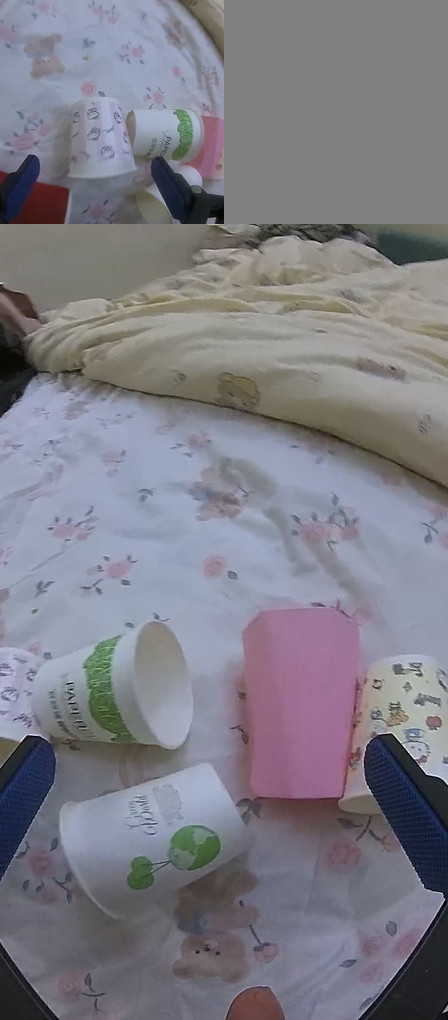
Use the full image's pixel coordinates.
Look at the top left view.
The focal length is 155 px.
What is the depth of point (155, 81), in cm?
21.9
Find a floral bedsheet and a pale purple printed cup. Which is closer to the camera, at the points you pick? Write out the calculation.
Floral bedsheet: at (49, 30), depth ≈ 18.4 cm
Pale purple printed cup: at (100, 137), depth ≈ 12.8 cm
Comparison: 12.8 < 18.4
Answer: pale purple printed cup
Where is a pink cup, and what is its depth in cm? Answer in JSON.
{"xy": [211, 145], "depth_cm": 18.0}
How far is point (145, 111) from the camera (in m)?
0.162
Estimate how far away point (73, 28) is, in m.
0.193
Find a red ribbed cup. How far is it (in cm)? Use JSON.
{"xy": [34, 207], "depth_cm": 10.3}
